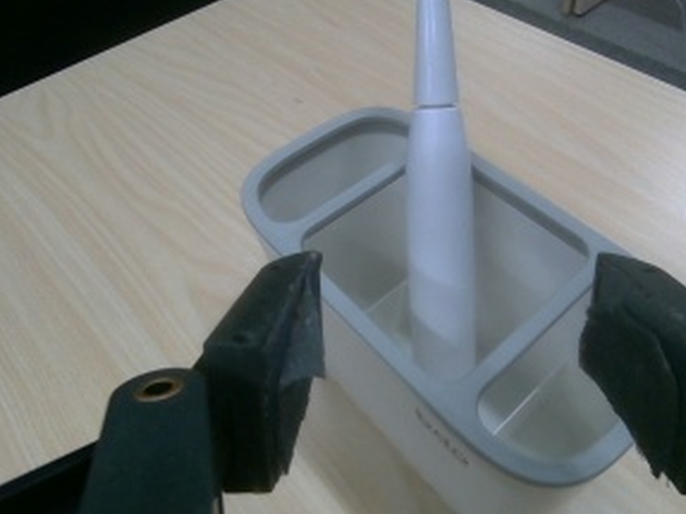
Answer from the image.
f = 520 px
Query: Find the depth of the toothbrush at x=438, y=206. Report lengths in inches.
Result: 6.8 in
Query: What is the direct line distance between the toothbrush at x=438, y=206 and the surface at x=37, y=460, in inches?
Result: 8.8 in
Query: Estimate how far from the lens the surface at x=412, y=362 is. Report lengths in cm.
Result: 13.9 cm
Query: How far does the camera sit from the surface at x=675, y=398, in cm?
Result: 6.7 cm
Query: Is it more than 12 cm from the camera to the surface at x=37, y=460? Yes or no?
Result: Yes
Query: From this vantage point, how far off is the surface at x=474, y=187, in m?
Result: 0.188 m
